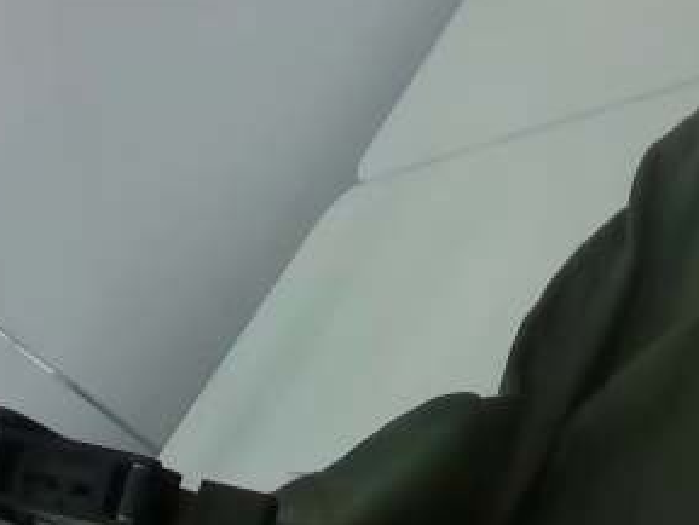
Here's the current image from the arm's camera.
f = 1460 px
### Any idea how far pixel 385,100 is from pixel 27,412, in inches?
13.1 inches

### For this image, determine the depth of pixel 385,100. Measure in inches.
41.1 inches

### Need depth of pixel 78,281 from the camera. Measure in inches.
37.4 inches

